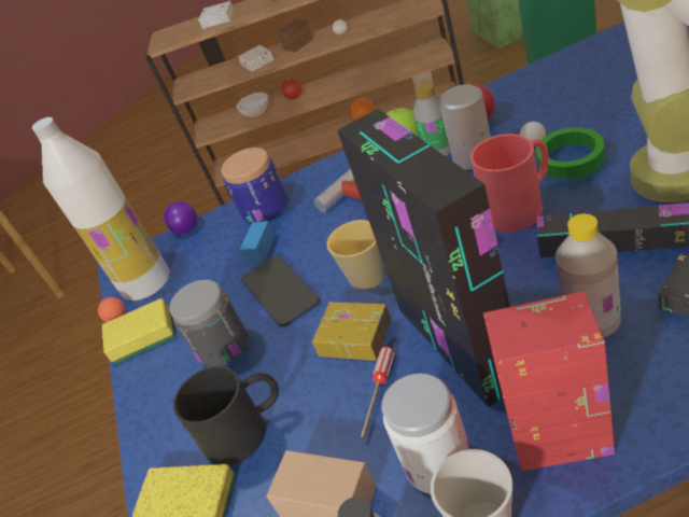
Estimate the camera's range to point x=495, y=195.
100.3 centimetres
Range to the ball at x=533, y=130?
114.3 centimetres
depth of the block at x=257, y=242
113.9 centimetres
